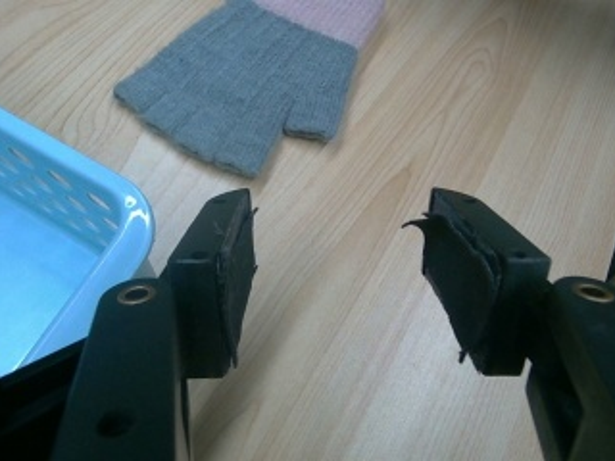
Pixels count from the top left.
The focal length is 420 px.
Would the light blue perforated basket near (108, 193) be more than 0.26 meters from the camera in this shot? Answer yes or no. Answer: No
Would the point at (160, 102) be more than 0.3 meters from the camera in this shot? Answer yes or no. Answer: No
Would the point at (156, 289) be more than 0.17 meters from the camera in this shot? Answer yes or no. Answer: No
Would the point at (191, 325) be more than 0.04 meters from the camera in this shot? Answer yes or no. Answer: Yes
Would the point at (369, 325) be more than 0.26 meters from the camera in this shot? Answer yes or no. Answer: No
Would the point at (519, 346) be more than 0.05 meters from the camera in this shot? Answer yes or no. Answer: Yes
